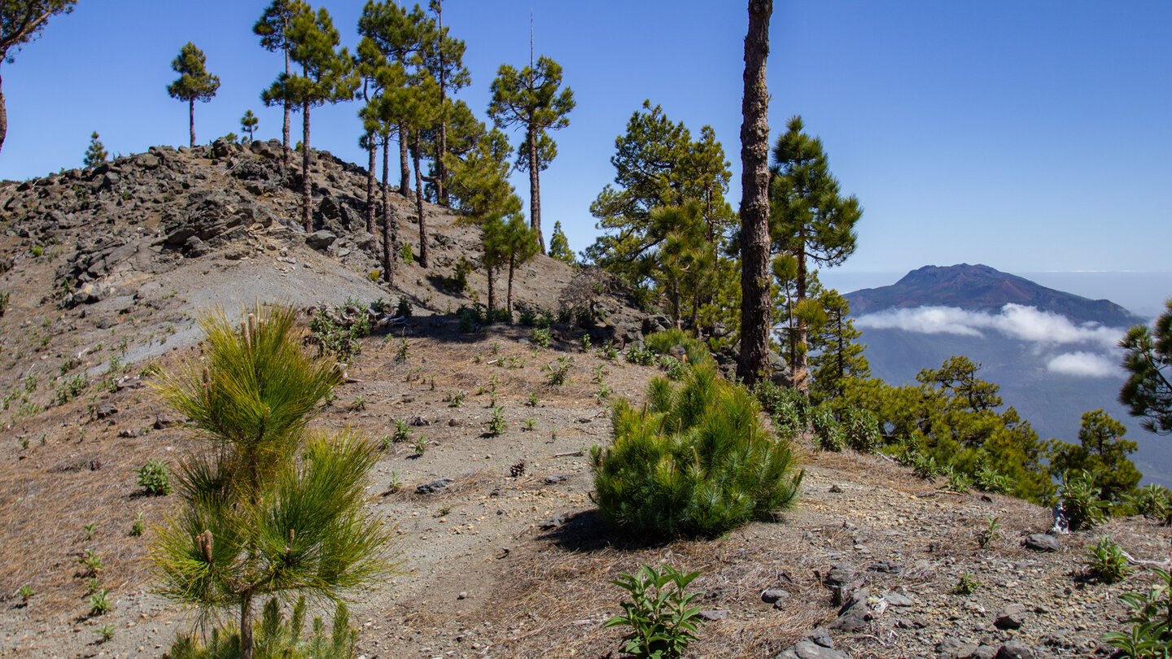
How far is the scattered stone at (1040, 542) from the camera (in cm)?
349.2
